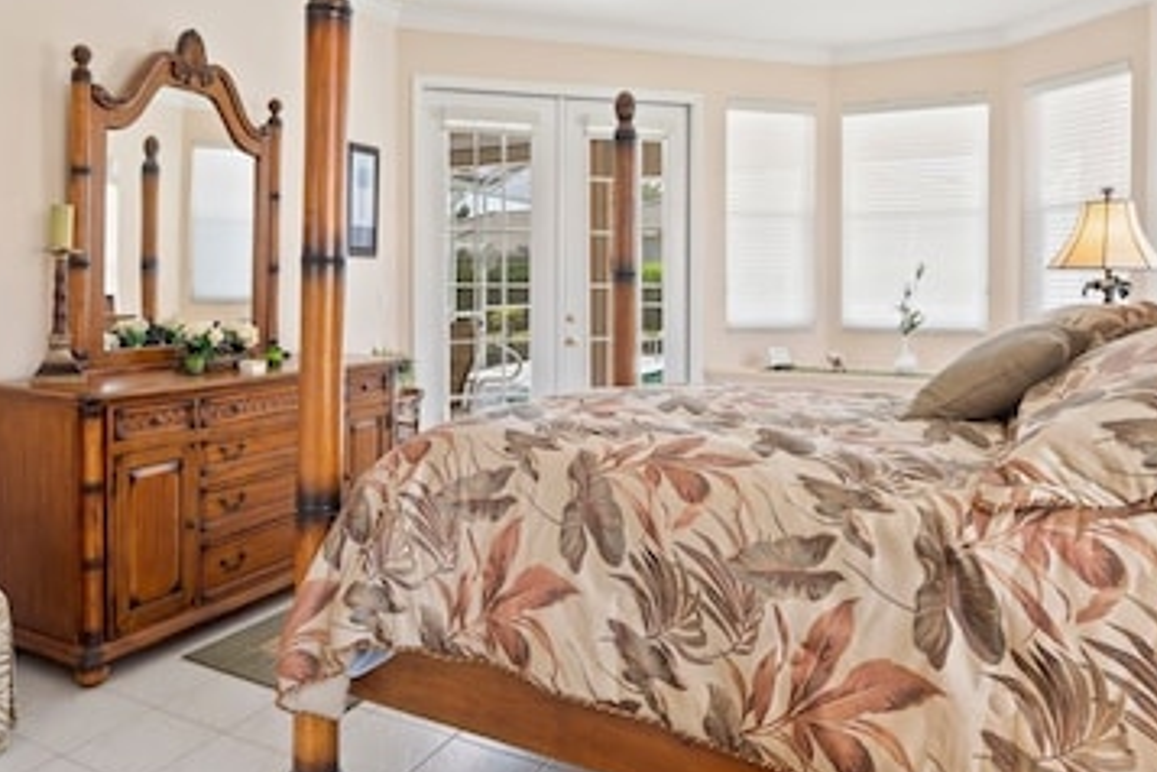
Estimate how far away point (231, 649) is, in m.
2.957
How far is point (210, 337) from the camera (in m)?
3.488
